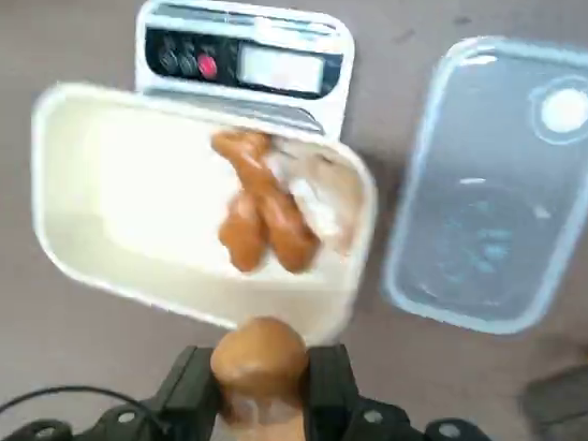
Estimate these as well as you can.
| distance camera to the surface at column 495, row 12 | 25.1cm |
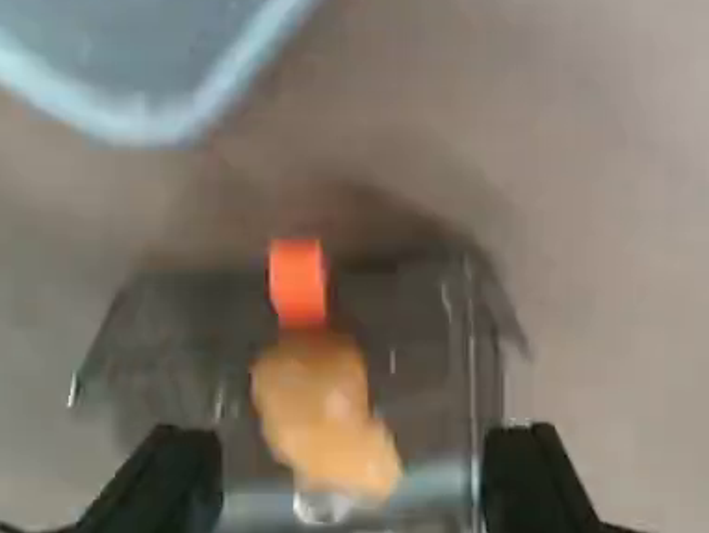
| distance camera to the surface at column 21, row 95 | 20.4cm |
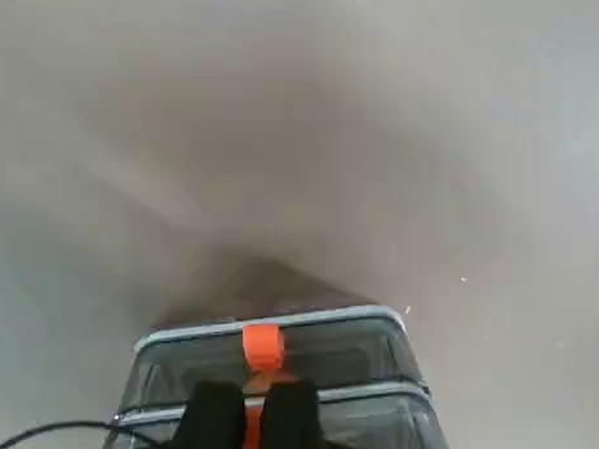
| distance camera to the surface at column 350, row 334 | 22.2cm |
